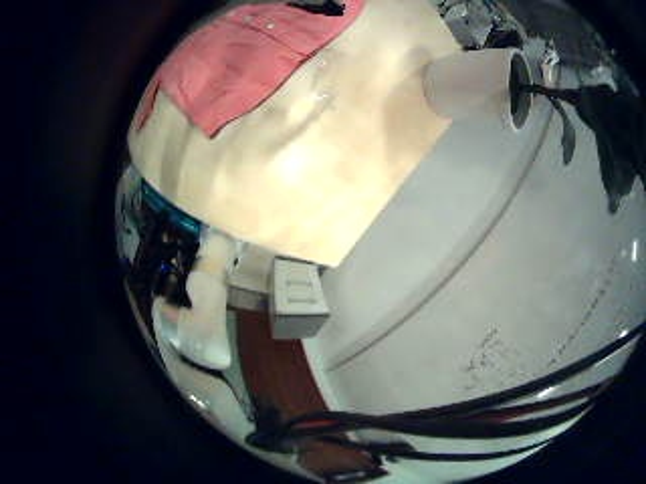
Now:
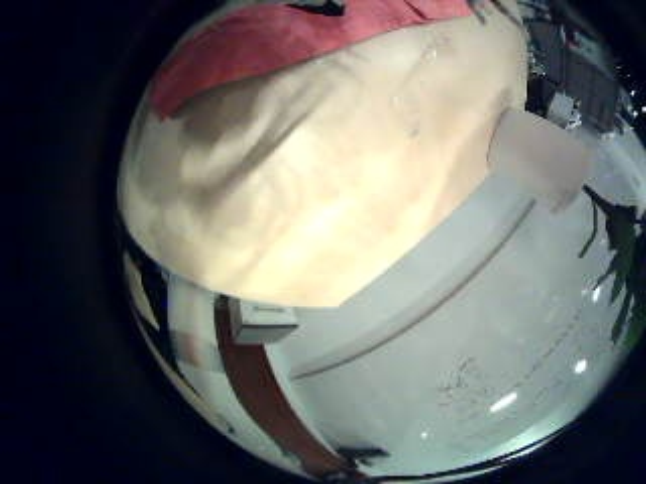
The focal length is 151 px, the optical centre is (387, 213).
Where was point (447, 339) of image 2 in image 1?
[469, 308]
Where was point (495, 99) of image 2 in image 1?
[406, 60]
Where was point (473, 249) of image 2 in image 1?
[482, 209]
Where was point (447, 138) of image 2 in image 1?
[365, 102]
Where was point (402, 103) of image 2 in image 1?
[317, 97]
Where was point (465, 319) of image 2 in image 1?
[485, 284]
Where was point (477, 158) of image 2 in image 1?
[417, 109]
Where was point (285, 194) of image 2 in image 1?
[273, 160]
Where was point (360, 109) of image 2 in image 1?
[295, 110]
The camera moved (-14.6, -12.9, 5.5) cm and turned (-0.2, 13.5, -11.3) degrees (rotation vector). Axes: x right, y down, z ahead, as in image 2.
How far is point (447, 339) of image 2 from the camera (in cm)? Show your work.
In image 1: (469, 308)
Lens distortion: too large to triangulate
Estimated depth ≈ 54.7 cm
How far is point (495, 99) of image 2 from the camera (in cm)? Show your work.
In image 1: (406, 60)
Lens distortion: too large to triangulate
Estimated depth ≈ 19.5 cm
